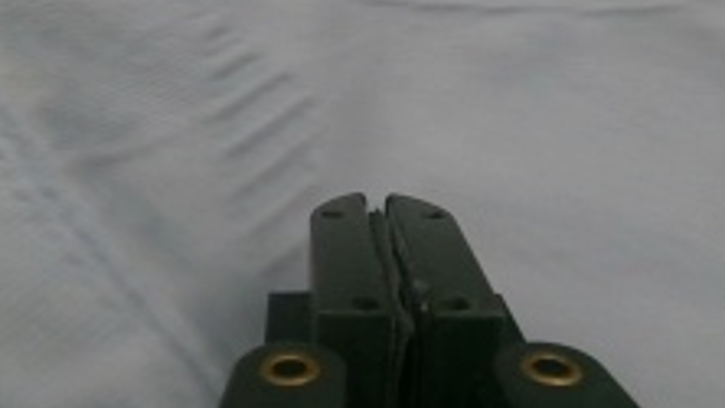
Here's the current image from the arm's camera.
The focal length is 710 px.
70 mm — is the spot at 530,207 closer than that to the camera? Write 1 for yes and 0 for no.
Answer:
0
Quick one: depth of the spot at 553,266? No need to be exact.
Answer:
Depth: 142 mm.
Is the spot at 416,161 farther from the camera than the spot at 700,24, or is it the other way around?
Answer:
The spot at 700,24 is the more distant one.
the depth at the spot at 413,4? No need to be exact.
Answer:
182 mm from the camera.
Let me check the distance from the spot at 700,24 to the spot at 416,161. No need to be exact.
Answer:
Estimated: 100 mm.
